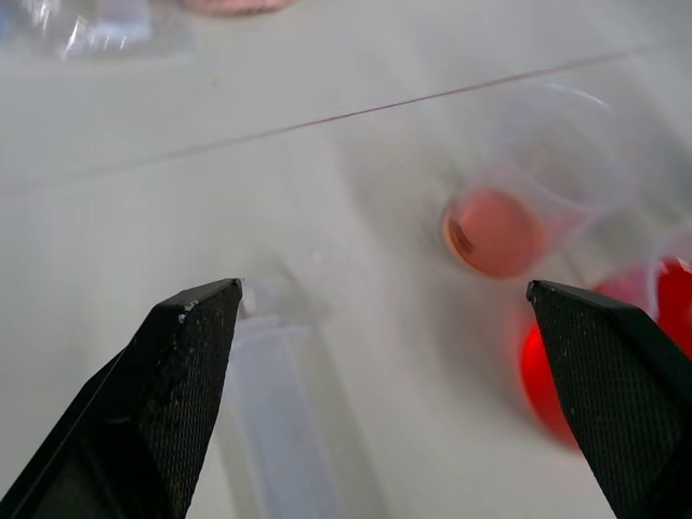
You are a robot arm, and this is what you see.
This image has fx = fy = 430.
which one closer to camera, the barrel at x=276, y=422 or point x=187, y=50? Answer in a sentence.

The nearer one is the barrel at x=276, y=422.

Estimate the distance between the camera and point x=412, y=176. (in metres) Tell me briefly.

Depth: 0.296 m.

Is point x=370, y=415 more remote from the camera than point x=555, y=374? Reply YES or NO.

YES

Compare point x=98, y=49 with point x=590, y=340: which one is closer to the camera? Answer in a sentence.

Pretty sure it's point x=590, y=340.

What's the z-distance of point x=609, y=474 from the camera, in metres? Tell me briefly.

About 0.071 m.

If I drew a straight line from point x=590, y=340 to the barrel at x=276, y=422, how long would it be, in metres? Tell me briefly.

Estimated: 0.172 m.

